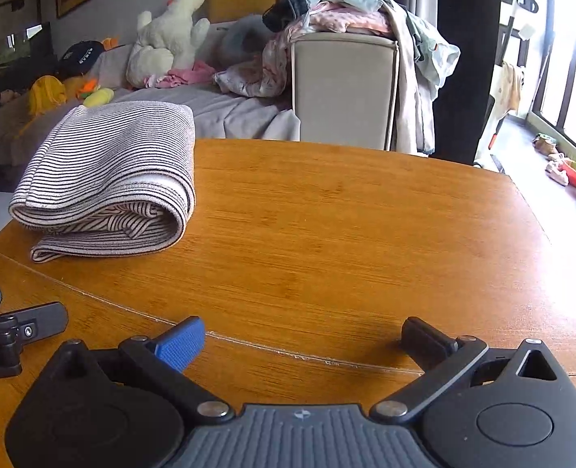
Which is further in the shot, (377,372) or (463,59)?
(463,59)

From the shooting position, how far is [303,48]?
0.599m

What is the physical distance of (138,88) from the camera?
130.5 cm

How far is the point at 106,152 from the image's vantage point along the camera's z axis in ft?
0.700

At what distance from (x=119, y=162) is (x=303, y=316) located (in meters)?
0.169

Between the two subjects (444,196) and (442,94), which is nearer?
(444,196)

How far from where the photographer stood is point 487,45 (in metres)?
0.780

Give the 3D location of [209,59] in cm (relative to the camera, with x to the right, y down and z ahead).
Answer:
(-35.6, -78.1, 116.5)

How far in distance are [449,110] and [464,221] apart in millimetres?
984

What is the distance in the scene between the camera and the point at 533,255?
190 millimetres

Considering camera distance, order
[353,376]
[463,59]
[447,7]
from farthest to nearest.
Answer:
1. [463,59]
2. [447,7]
3. [353,376]

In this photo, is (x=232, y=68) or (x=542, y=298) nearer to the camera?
(x=542, y=298)

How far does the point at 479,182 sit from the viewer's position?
0.280 meters

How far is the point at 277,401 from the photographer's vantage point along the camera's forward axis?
125 millimetres

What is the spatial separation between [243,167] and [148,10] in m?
1.863

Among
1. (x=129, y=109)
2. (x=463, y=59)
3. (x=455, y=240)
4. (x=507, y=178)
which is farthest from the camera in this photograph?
(x=463, y=59)

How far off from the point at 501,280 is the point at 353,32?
2.211 feet

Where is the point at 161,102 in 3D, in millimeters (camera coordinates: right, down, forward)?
(-127, -131, 264)

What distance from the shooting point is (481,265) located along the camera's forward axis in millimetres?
186

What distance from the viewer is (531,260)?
0.186 meters

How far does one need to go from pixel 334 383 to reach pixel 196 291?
9.8 centimetres

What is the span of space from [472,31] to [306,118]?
763 millimetres

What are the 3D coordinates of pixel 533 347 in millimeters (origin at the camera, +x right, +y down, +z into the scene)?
(76, 34, 67)
